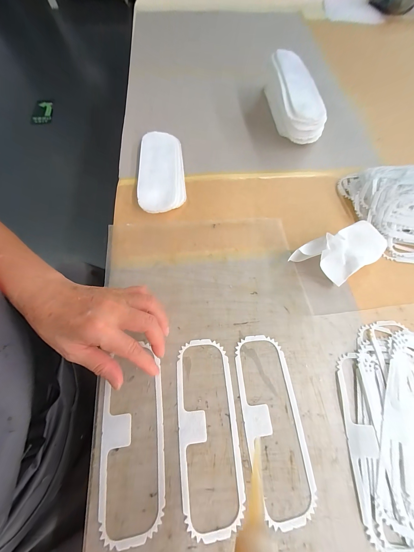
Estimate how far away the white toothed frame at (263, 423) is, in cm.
26.0
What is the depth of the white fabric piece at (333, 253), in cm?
32.4
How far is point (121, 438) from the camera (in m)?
0.25
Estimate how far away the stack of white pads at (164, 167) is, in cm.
40.5
